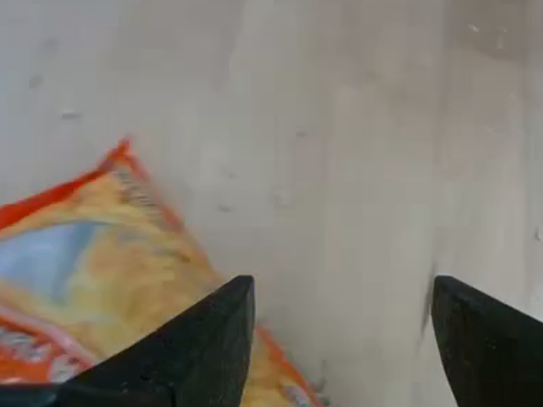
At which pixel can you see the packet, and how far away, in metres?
[46, 293], 0.129 metres

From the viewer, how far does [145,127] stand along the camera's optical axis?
0.576 feet

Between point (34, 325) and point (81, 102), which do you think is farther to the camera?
point (81, 102)

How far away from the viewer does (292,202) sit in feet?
0.579

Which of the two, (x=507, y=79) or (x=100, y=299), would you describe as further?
(x=507, y=79)

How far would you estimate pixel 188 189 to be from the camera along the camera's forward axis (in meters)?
0.171

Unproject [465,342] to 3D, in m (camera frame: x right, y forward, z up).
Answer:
(0.038, 0.084, -0.027)

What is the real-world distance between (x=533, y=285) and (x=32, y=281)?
18.8 centimetres

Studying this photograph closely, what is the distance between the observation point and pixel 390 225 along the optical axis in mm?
181

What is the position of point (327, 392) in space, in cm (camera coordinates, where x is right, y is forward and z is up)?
(2.0, 15.6, -6.7)

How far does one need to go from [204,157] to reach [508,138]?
0.463 ft

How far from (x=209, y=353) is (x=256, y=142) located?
12.0cm

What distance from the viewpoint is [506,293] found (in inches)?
7.10

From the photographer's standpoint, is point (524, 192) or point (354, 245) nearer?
point (354, 245)

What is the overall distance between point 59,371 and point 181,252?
0.048 metres

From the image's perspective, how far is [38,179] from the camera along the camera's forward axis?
0.532 feet

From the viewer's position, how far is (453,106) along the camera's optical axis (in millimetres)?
205

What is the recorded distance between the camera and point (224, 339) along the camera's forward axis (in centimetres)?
7.9
